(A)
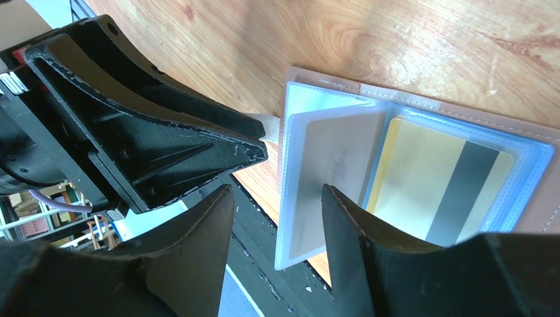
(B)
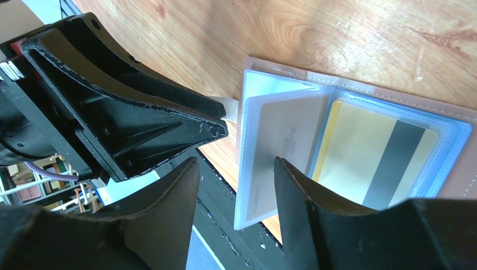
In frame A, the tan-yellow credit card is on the right.
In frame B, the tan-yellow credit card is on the right.
